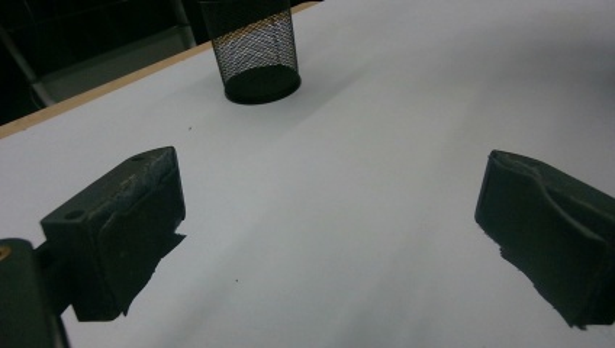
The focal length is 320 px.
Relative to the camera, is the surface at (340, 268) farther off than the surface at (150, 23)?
Nope.
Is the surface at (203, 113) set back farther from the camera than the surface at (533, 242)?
Yep.
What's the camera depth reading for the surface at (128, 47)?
About 155.9 centimetres.
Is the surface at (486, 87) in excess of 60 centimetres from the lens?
Nope.
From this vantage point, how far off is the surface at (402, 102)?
About 28.8 centimetres.
